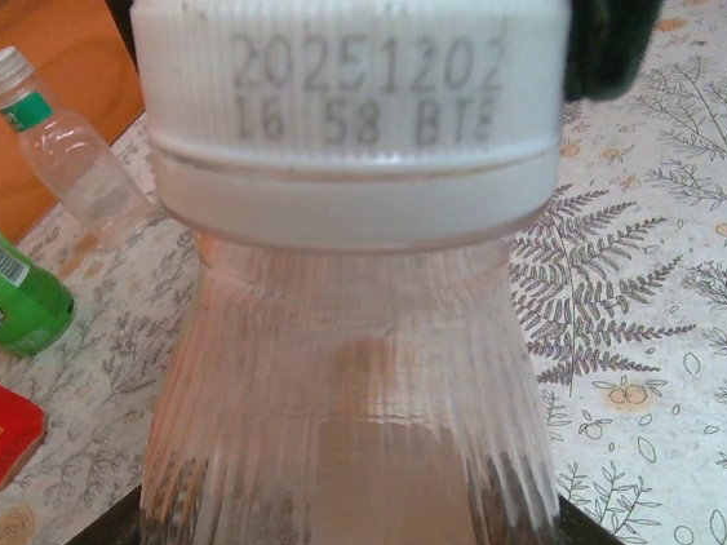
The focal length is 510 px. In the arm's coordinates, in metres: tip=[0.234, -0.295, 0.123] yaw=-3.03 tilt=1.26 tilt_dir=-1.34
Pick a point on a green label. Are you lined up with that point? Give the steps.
Green label: at (29, 110)
Going straight down, the gripper lands: below the picture
Error right in the picture ≈ -0.239 m
Error up in the picture ≈ 0.321 m
Picture right, in the arm's axes = (cos(yaw), sin(yaw)) = (cos(-3.03), sin(-3.03)) = (-0.994, -0.111)
Picture up, in the arm's axes = (-sin(yaw), cos(yaw)) = (0.111, -0.994)
Move = error right × picture right + error up × picture up = -0.239 × (-0.994, -0.111) + 0.321 × (0.111, -0.994) = (0.273, -0.293) m
New position = tip + move = (0.234, -0.295) + (0.273, -0.293) = (0.507, -0.588) m
Length of the move = √(0.273² + (-0.293)²) = 0.400 m
Lined up (within 0.02 m)? 0.400 ≥ 0.02, so no
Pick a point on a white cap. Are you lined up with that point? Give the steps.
White cap: at (5, 67)
Going straight down, the gripper lands: below the picture
Error right in the picture ≈ -0.234 m
Error up in the picture ≈ 0.326 m
Picture right, in the arm's axes = (cos(yaw), sin(yaw)) = (cos(-3.03), sin(-3.03)) = (-0.994, -0.111)
Picture up, in the arm's axes = (-sin(yaw), cos(yaw)) = (0.111, -0.994)
Move = error right × picture right + error up × picture up = -0.234 × (-0.994, -0.111) + 0.326 × (0.111, -0.994) = (0.269, -0.298) m
New position = tip + move = (0.234, -0.295) + (0.269, -0.298) = (0.503, -0.593) m
Length of the move = √(0.269² + (-0.298)²) = 0.401 m
Lined up (within 0.02 m)? 0.401 ≥ 0.02, so no
